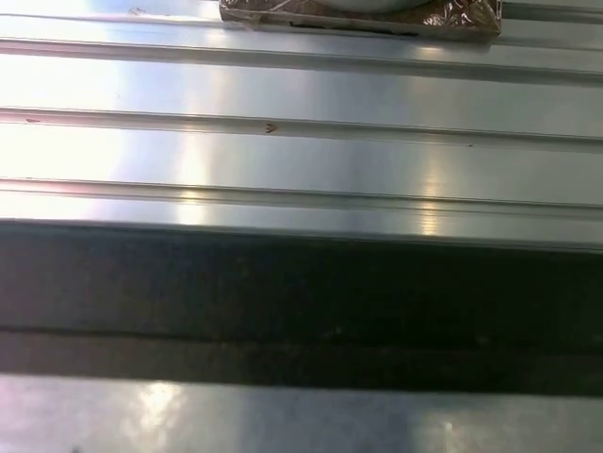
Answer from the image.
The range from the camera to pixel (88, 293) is 20 cm.
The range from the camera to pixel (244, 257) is 20 cm.
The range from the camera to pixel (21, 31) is 21 cm.
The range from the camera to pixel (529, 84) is 22 cm.
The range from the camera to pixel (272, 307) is 21 cm.
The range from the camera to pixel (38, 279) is 20 cm.
